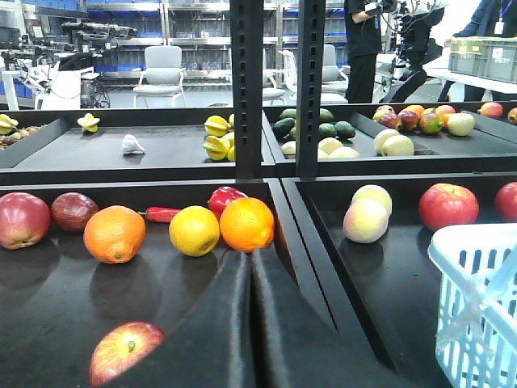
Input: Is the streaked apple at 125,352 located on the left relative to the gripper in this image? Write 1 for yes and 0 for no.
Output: 1
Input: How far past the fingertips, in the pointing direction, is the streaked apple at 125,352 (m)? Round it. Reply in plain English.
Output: Looking down the gripper's axis, the fingertips are behind the streaked apple at 125,352 by 0.19 m.
